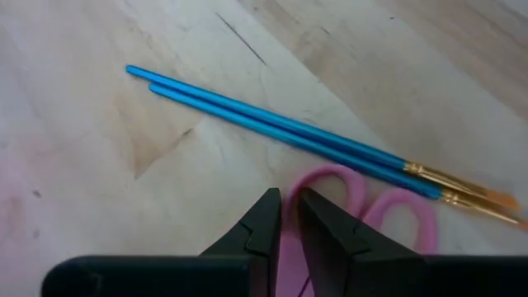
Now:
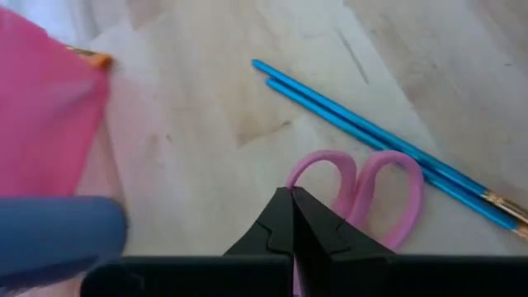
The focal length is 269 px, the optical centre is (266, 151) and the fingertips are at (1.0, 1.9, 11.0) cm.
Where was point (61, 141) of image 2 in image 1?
out of view
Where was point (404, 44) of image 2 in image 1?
[290, 15]
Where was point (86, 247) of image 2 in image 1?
out of view
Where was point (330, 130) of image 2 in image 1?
[239, 128]
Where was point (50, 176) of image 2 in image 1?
out of view
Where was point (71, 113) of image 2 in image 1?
out of view
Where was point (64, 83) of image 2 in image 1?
out of view
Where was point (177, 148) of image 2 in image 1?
[53, 203]
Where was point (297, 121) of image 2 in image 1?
[198, 127]
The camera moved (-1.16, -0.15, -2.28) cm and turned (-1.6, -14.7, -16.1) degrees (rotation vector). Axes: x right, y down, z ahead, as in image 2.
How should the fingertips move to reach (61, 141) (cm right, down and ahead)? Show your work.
In image 1: out of view, so can't triangulate
Depth ≈ 18.1 cm
Right of the camera ≈ -14.0 cm
Down from the camera ≈ -0.7 cm
Offset = (right, down, depth) − fingertips = (-14.0, -0.7, 18.1) − (1.0, 1.9, 11.0) = (-15.0, -2.6, 7.1) cm
Between the fingers? no
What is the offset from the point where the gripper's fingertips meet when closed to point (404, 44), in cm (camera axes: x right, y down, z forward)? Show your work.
In image 1: (290, 15)
Lens distortion: small
Without the rotation = (290, 15) rotated by (1.6, 14.7, 16.1) degrees = (406, 18)
Shift in y = 18 − 44 = -26 px
Pixels from centre = 18 − 151 = -133 px
Depth = (focal length × move down − pixels from centre × move ahead) ÷ shift = (269 × (-0.15) − (-133) × (-2.28)) ÷ (-26) = (-40.35 − 303.24) ÷ (-26) = -343.59 ÷ (-26) = 13.2 cm
Right of the camera = (x − centre x) × depth ÷ focal length = (404 − 266) × 13.2 ÷ 269 = 6.8 cm
Down from the camera = (y − centre y) × depth ÷ focal length = (44 − 151) × 13.2 ÷ 269 = -5.3 cm
Offset = (right, down, depth) − fingertips = (6.8, -5.3, 13.2) − (1.0, 1.9, 11.0) = (5.8, -7.2, 2.2) cm
Between the fingers? no
